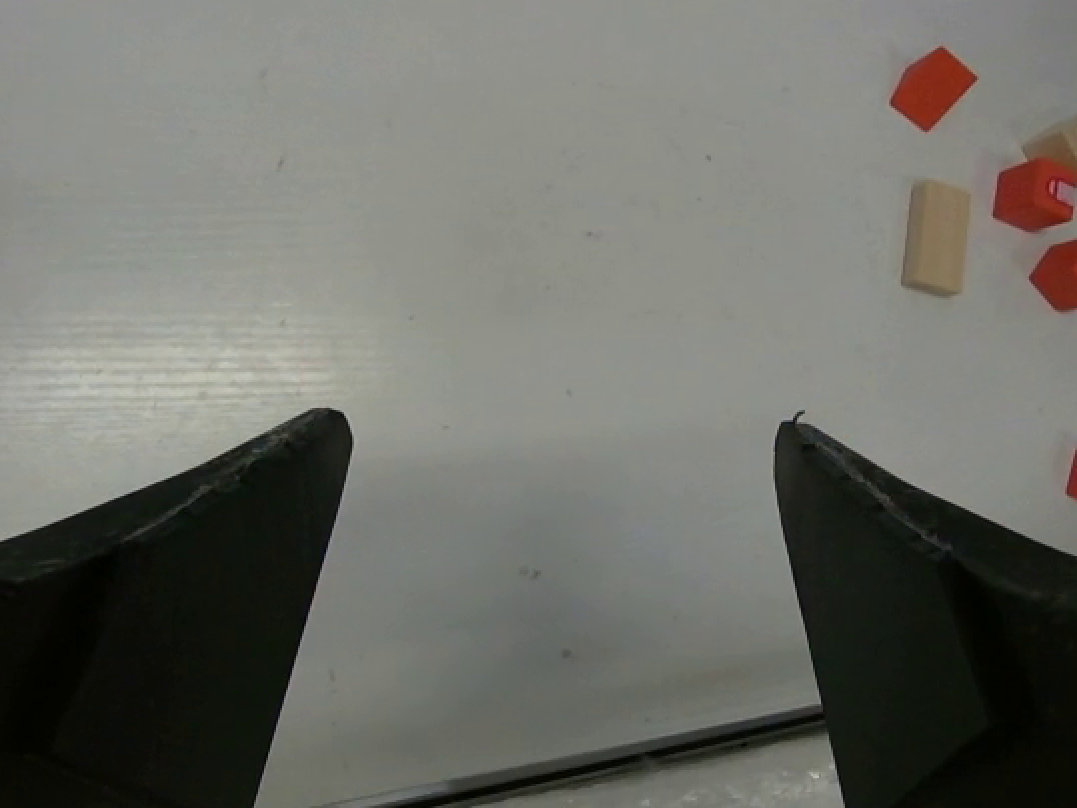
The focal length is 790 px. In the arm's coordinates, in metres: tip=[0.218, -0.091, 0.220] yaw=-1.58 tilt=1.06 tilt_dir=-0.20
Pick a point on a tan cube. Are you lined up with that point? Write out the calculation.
Tan cube: pixel (1071, 143)
Going straight down, the gripper lands at: (425, 450)
Offset right in the image ≈ 0.350 m
Offset up in the image ≈ 0.175 m
Image right, in the arm's axes = (cos(yaw), sin(yaw)) = (cos(-1.58), sin(-1.58)) = (-0.009, -1.000)
Image up, in the arm's axes = (-sin(yaw), cos(yaw)) = (1.000, -0.009)
Move = offset right × image right + offset up × image up = 0.350 × (-0.009, -1.000) + 0.175 × (1.000, -0.009) = (0.172, -0.352) m
Target = tip + move = (0.218, -0.091) + (0.172, -0.352) = (0.390, -0.443) m
Length of the move = √(0.172² + (-0.352)²) = 0.392 m
Lined up (within 0.02 m)? 0.392 ≥ 0.02, so no
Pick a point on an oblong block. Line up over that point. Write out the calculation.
Oblong block: pixel (937, 239)
Going straight down, the gripper lands at: (425, 450)
Offset right in the image ≈ 0.269 m
Offset up in the image ≈ 0.116 m
Image right, in the arm's axes = (cos(yaw), sin(yaw)) = (cos(-1.58), sin(-1.58)) = (-0.009, -1.000)
Image up, in the arm's axes = (-sin(yaw), cos(yaw)) = (1.000, -0.009)
Move = offset right × image right + offset up × image up = 0.269 × (-0.009, -1.000) + 0.116 × (1.000, -0.009) = (0.114, -0.270) m
Target = tip + move = (0.218, -0.091) + (0.114, -0.270) = (0.332, -0.361) m
Length of the move = √(0.114² + (-0.270)²) = 0.293 m
Lined up to begin with (within 0.02 m)? 0.293 ≥ 0.02, so no
